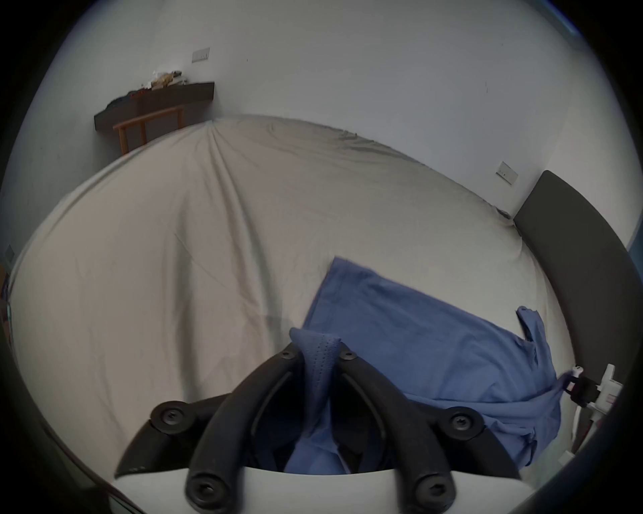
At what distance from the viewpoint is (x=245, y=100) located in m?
0.88

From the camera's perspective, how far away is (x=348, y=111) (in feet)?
2.77

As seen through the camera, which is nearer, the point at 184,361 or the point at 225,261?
the point at 184,361

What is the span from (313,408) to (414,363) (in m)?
0.15

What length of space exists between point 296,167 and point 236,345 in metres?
0.42

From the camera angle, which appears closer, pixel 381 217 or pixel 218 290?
pixel 218 290

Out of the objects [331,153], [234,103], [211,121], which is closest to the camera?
[331,153]

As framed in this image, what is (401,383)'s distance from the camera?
0.15 metres

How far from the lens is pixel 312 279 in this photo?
22.5 centimetres

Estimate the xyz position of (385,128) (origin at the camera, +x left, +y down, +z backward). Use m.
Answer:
(-0.352, -0.716, -0.857)

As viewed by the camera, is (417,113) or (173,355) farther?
(417,113)

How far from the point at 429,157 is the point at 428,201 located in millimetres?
631

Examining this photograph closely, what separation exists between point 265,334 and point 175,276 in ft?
0.42

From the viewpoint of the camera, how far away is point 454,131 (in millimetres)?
732

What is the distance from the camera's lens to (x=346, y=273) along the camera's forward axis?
0.24 m

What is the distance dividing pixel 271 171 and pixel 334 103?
2.658 ft

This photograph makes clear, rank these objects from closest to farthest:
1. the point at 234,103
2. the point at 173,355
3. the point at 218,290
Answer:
the point at 173,355, the point at 218,290, the point at 234,103

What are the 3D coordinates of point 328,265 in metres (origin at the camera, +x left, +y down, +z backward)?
(-0.009, 0.010, -0.245)

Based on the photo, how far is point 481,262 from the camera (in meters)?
0.36

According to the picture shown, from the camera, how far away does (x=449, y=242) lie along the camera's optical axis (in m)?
0.38

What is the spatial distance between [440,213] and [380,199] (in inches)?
8.29

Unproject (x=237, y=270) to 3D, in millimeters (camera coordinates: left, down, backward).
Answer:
(97, 15, -206)

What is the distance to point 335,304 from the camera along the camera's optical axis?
0.21 meters
